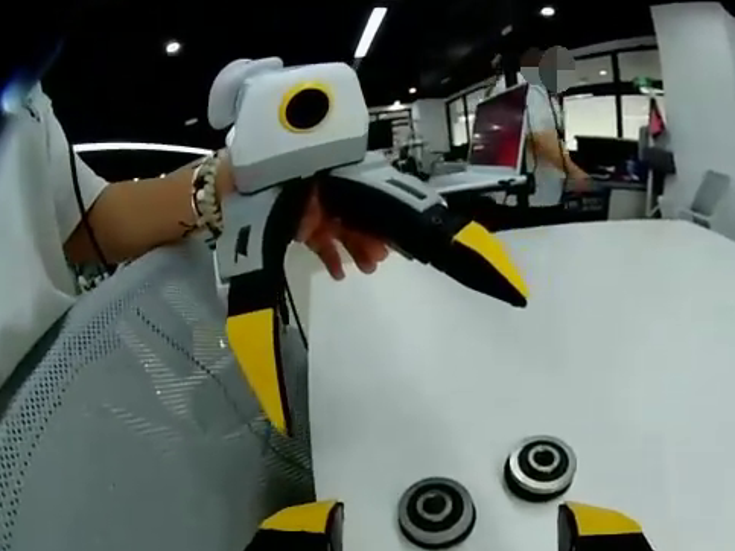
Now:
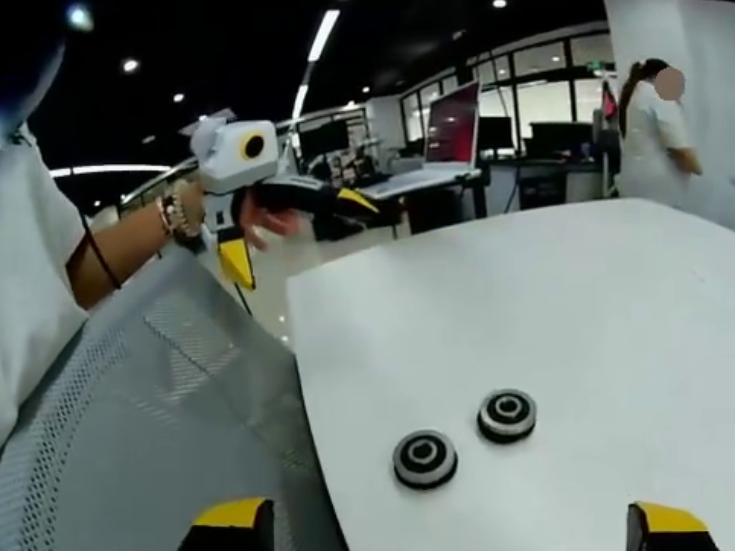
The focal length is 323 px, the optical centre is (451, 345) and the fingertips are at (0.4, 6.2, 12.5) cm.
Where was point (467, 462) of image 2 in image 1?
[487, 520]
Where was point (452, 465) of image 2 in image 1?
[469, 524]
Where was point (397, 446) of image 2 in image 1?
[405, 494]
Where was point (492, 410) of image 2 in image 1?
[524, 460]
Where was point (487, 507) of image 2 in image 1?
out of view
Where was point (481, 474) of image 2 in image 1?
[502, 534]
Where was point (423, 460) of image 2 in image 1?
[435, 516]
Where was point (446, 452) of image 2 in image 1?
[463, 509]
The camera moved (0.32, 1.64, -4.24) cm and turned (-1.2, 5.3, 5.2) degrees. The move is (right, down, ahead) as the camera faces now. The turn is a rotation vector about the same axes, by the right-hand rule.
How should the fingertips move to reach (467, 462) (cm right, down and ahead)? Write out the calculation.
Match in image 1: (487, 520)
Lens distortion: too large to triangulate
Depth by eye ≈ 21.8 cm
Right of the camera ≈ 1.2 cm
Down from the camera ≈ 8.3 cm
Offset = (right, down, depth) − fingertips = (1.2, 8.3, 21.8) − (0.4, 6.2, 12.5) = (0.8, 2.1, 9.3) cm
Between the fingers? no
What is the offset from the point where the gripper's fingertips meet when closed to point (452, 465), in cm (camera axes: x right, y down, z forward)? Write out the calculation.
Match in image 1: (469, 524)
Lens distortion: too large to triangulate
Depth by eye ≈ 20.5 cm
Right of the camera ≈ 0.1 cm
Down from the camera ≈ 8.0 cm
Offset = (right, down, depth) − fingertips = (0.1, 8.0, 20.5) − (0.4, 6.2, 12.5) = (-0.3, 1.8, 8.0) cm
Between the fingers? no
